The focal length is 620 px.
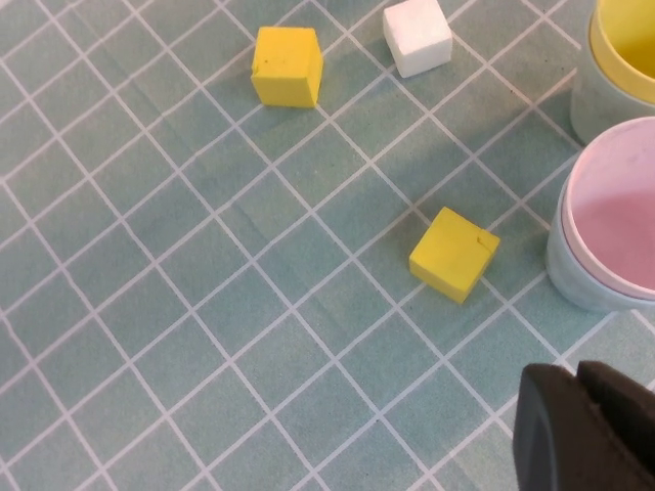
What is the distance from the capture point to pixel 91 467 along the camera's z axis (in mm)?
363

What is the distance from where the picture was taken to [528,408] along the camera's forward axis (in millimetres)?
109

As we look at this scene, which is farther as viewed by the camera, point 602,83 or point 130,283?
point 130,283

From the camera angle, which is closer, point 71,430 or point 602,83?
point 602,83

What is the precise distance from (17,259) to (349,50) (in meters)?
0.256

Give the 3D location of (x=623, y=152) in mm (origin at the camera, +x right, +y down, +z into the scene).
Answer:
(133, -45, 285)

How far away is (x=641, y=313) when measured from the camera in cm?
34.1

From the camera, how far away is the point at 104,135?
0.423m

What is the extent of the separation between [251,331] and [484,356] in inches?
5.33

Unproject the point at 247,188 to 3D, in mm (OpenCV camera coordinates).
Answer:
(-53, -40, 396)

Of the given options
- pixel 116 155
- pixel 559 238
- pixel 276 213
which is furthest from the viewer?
pixel 116 155

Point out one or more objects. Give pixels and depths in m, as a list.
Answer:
- pink cup (618, 221): 0.342 m
- light blue cup (573, 275): 0.281 m

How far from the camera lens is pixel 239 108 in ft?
1.352

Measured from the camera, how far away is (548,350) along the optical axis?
34.4 centimetres

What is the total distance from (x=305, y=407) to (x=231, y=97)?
0.208 metres

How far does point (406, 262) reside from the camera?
1.206 ft

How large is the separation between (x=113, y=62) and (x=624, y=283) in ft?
1.179

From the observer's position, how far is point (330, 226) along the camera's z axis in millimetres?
381
